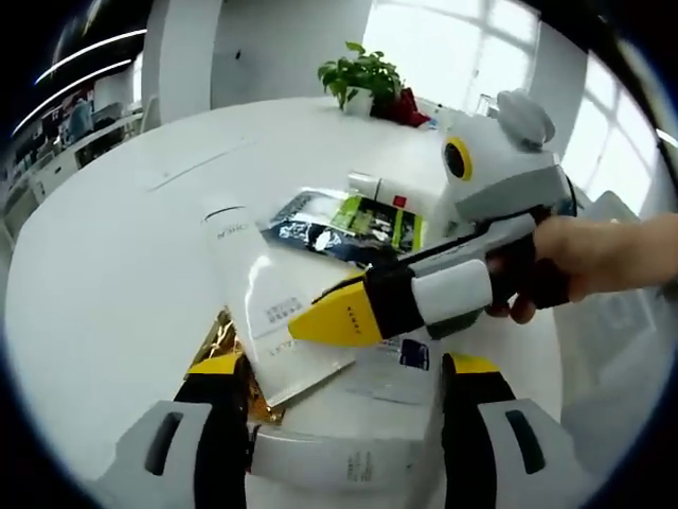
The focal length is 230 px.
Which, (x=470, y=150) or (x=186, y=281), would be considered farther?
(x=186, y=281)

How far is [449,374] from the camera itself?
88 millimetres

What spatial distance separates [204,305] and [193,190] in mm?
187

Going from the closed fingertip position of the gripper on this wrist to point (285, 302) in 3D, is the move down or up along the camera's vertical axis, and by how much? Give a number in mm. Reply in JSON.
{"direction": "up", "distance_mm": 20}

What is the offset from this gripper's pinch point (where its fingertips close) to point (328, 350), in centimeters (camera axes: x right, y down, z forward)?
(-0.6, 0.7, 0.3)

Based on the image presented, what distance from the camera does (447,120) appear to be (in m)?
1.190

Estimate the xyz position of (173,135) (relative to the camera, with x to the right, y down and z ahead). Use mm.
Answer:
(-489, -343, 435)

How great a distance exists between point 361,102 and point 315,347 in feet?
3.145

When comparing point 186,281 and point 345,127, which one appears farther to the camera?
point 345,127

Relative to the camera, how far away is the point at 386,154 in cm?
44.9

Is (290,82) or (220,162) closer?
(220,162)

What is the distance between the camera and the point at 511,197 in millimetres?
84

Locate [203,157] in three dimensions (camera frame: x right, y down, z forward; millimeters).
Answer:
(-251, -175, 319)

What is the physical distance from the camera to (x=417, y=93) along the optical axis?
1.751 meters

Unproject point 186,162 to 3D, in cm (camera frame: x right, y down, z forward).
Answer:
(-27.5, -16.2, 30.0)

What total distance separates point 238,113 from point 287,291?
31.82 inches

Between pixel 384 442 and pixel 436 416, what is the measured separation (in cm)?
4.0

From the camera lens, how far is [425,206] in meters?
0.261

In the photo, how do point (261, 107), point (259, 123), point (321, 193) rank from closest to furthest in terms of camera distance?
point (321, 193) < point (259, 123) < point (261, 107)

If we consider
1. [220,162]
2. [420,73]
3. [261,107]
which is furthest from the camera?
[420,73]

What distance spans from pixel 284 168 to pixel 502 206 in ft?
0.980

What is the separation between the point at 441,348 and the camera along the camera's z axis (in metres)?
0.147

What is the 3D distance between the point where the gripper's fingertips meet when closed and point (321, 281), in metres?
0.060

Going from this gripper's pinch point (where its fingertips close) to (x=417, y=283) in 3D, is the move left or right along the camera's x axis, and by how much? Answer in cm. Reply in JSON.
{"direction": "right", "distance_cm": 3.0}

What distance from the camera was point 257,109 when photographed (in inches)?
28.26

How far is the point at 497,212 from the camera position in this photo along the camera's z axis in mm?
96

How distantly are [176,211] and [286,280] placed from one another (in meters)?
0.178
